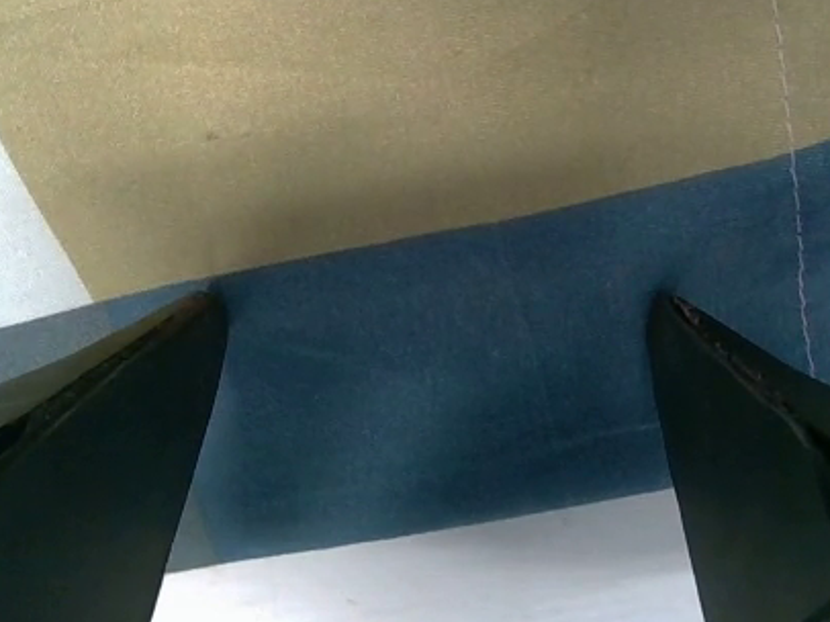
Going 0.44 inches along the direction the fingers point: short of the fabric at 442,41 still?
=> Yes.
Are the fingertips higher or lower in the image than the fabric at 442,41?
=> Lower.
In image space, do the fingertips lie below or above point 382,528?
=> Above.
